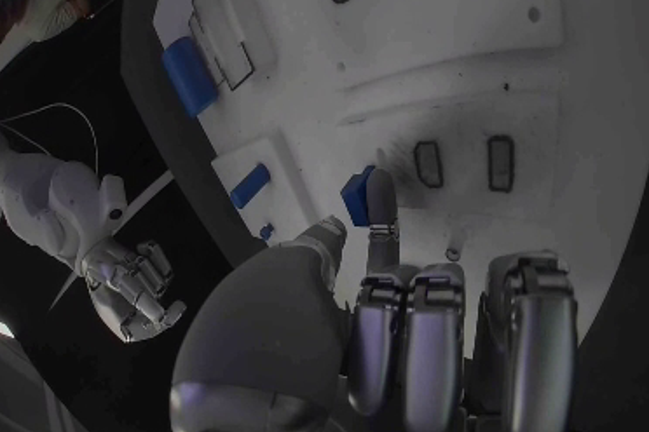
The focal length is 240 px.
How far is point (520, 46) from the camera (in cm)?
6.2
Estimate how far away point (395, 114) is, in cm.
11.5
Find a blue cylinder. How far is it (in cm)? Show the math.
Location: (259, 176)
Endpoints: (233, 204), (266, 169)
Apparent span = √((266 - 233)² + (204 - 169)²) = 48 px
True span ≈ 3.8 cm
Distance = focal length × true span / apparent span = 240 × 3.8 / 48 = 19.0 cm
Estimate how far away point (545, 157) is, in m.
0.079
